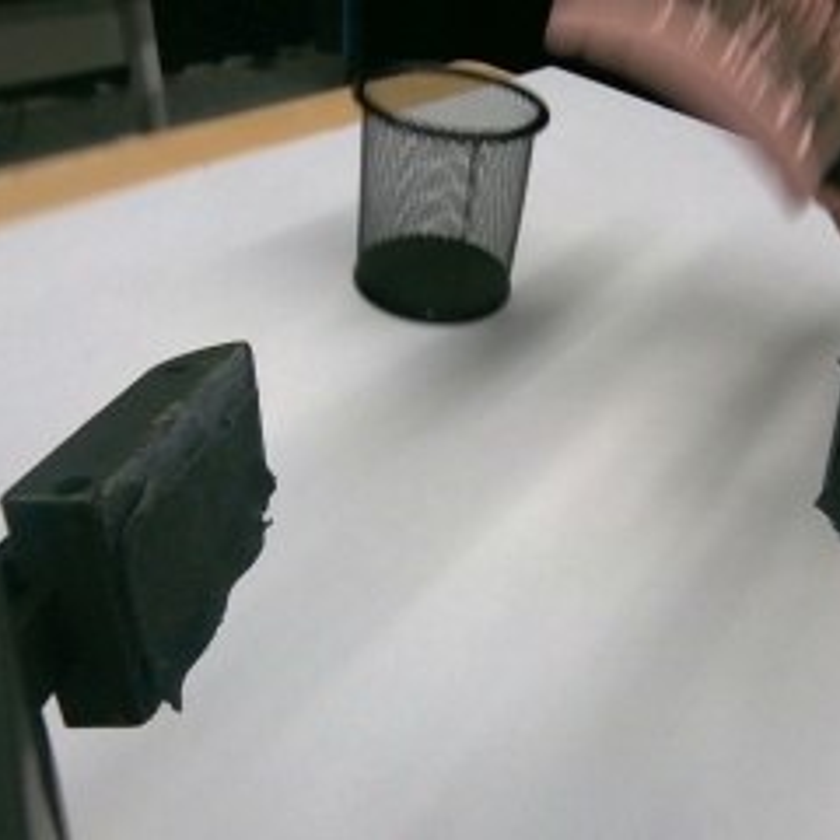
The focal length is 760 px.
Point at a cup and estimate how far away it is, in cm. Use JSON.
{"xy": [463, 218], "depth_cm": 34.8}
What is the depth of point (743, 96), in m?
0.263
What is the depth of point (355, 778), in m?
0.207
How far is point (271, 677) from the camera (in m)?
0.226
